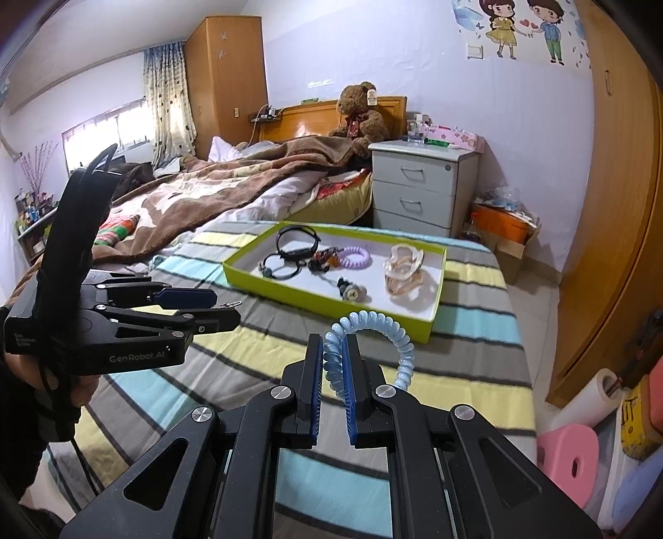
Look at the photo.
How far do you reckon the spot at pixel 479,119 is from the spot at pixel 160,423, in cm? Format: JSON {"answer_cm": 154.3}
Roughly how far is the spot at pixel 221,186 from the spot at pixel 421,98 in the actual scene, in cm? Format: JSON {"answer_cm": 119.0}
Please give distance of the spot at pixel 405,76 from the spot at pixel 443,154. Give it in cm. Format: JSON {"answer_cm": 75.3}
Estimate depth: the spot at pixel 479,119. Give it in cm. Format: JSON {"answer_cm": 95.3}
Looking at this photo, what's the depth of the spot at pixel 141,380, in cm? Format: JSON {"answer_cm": 21.0}
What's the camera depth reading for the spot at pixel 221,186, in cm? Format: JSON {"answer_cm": 112.4}
